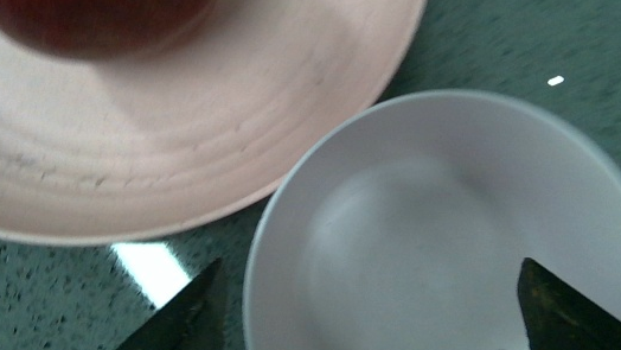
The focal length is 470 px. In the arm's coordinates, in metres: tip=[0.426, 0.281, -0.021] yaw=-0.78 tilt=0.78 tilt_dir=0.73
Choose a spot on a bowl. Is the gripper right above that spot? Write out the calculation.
Bowl: at (302, 184)
Going straight down, the gripper lands at: (334, 277)
Gap right in the picture ≈ -0.013 m
Gap up in the picture ≈ 0.024 m
Picture right, in the arm's axes = (cos(yaw), sin(yaw)) = (cos(-0.78), sin(-0.78)) = (0.711, -0.703)
Picture up, in the arm's axes = (-sin(yaw), cos(yaw)) = (0.703, 0.711)
Move = gap right × picture right + gap up × picture up = -0.013 × (0.711, -0.703) + 0.024 × (0.703, 0.711) = (0.008, 0.026) m
Target = tip + move = (0.426, 0.281) + (0.008, 0.026) = (0.434, 0.307) m
Length of the move = √(0.008² + 0.026²) = 0.027 m
Lined up (within 0.02 m)? 0.027 ≥ 0.02, so no
